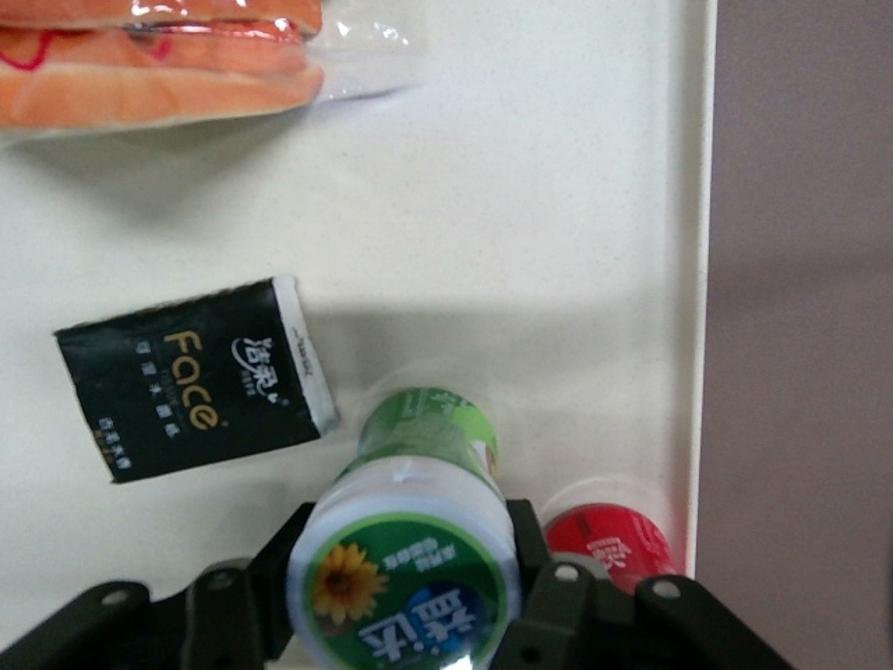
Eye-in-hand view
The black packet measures 0.071 m across.
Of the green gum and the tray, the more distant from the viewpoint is the tray.
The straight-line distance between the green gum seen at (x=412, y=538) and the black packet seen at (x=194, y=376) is 0.092 m.
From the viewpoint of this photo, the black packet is 0.165 m away.
